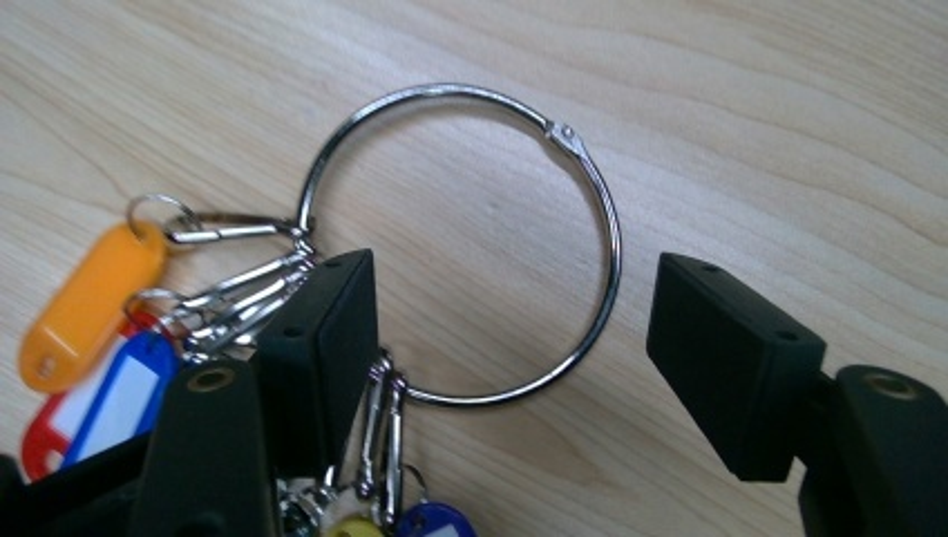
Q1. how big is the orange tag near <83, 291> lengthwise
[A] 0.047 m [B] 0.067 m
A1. A

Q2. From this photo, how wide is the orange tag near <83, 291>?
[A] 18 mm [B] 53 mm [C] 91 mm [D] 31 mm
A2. A

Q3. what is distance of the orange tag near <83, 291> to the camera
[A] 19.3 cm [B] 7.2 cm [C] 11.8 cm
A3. C

